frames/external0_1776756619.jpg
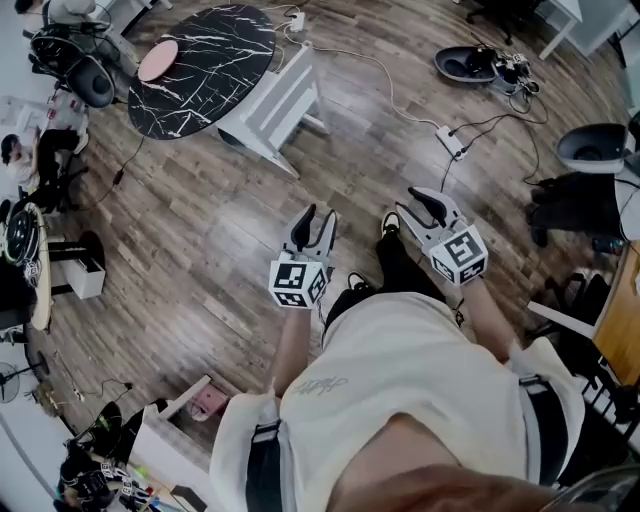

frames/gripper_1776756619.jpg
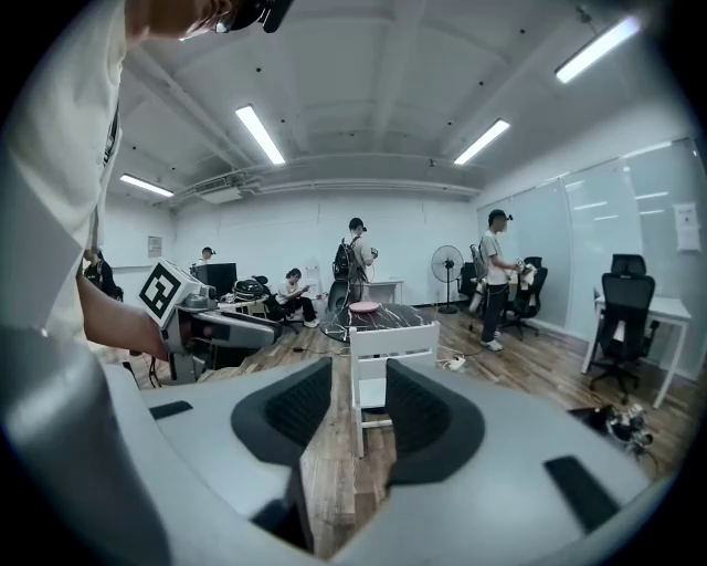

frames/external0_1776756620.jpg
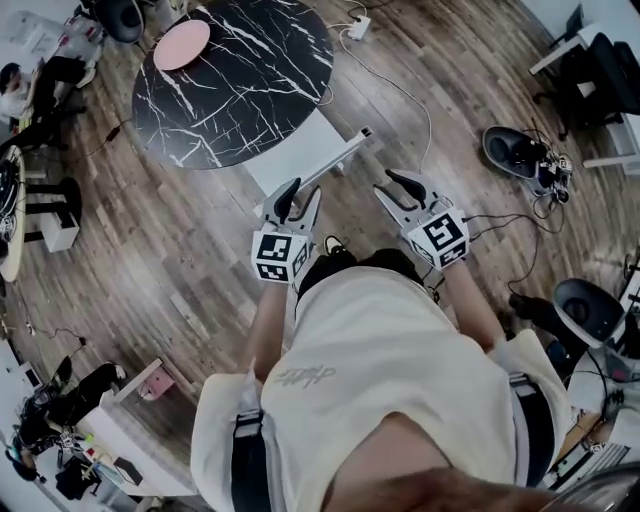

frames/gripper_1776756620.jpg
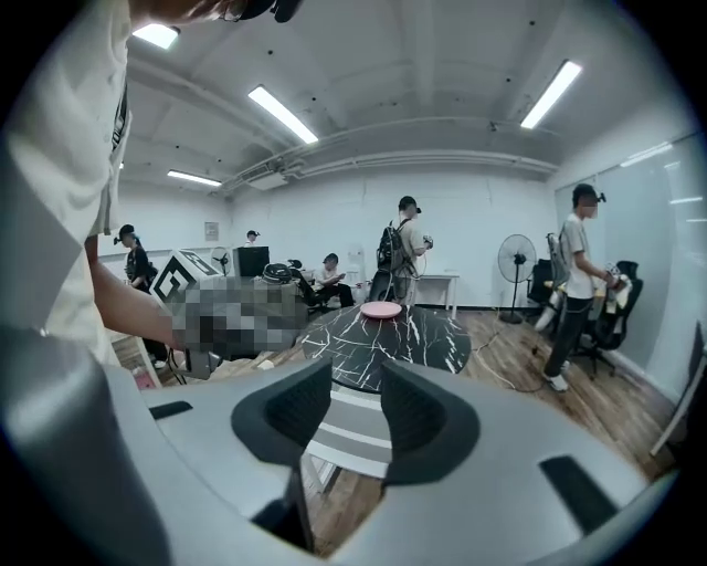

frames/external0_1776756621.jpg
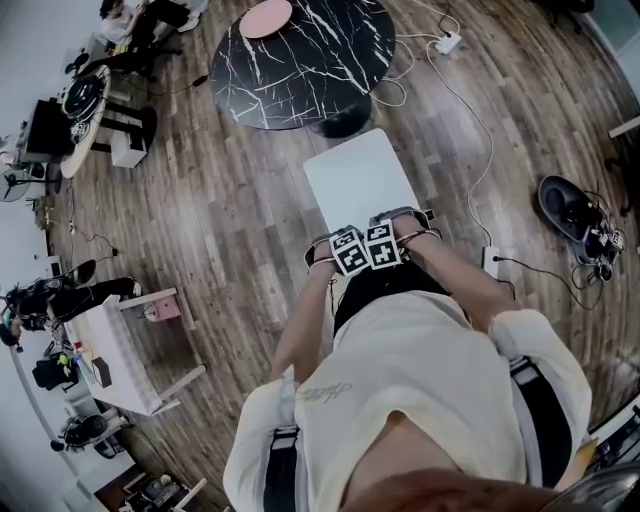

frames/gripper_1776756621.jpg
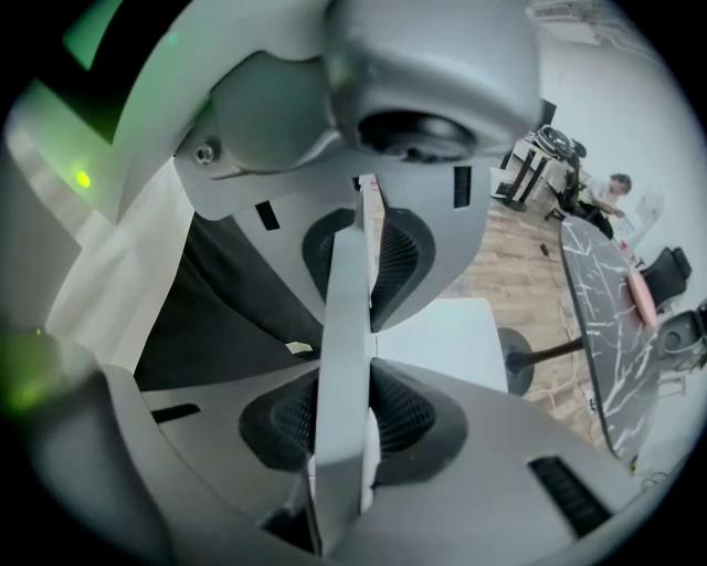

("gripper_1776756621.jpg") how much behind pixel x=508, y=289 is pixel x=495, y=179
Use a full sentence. The extra depth of pixel x=495, y=179 over pixel x=508, y=289 is 0.39 metres.
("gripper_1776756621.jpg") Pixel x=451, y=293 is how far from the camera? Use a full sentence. In camera coordinates, pixel x=451, y=293 has a depth of 0.96 metres.
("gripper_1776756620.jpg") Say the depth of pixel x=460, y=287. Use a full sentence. The range from the camera to pixel x=460, y=287 is 2.73 metres.
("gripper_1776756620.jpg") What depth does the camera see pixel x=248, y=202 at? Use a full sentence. The range from the camera to pixel x=248, y=202 is 4.06 metres.
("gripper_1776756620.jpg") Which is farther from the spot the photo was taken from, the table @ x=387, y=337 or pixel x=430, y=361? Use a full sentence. Out of the table @ x=387, y=337 and pixel x=430, y=361, the one further from the camera is the table @ x=387, y=337.
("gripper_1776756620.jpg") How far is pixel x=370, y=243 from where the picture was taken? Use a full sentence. The distance from the camera to pixel x=370, y=243 comes out to 3.14 metres.
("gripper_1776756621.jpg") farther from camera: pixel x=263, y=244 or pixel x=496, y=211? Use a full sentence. Between pixel x=496, y=211 and pixel x=263, y=244, the one that lies farther from the camera is pixel x=496, y=211.
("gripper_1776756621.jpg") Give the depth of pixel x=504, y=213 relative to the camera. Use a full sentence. From the lens, pixel x=504, y=213 is about 1.32 metres away.
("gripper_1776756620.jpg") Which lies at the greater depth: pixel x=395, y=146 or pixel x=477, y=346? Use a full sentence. Out of pixel x=395, y=146 and pixel x=477, y=346, the one further from the camera is pixel x=395, y=146.
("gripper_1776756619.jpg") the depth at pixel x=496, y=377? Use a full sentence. The depth of pixel x=496, y=377 is 1.16 metres.
